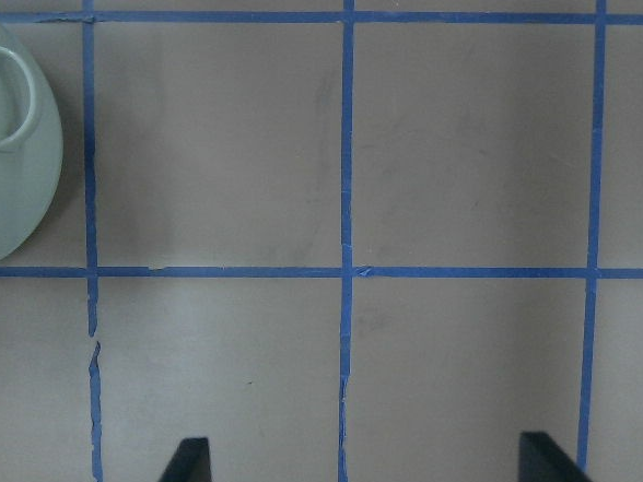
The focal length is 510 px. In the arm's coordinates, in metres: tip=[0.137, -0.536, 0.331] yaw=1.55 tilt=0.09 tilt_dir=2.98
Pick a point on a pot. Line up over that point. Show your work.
Pot: at (16, 126)
Spot straight below the gripper: (335, 320)
Error right in the image ≈ -0.232 m
Error up in the image ≈ 0.162 m
Image right, in the arm's axes = (cos(yaw), sin(yaw)) = (cos(1.55), sin(1.55)) = (0.021, 1.000)
Image up, in the arm's axes = (-sin(yaw), cos(yaw)) = (-1.000, 0.021)
Move = error right * image right + error up * image up = -0.232 * (0.021, 1.000) + 0.162 * (-1.000, 0.021) = (-0.167, -0.229) m
Target = tip + move = (0.137, -0.536) + (-0.167, -0.229) = (-0.030, -0.765) m
Distance to move = sqrt((-0.167)^2 + (-0.229)^2) = 0.283 m
Lined up already (within 0.02 m)? 0.283 >= 0.02, so no
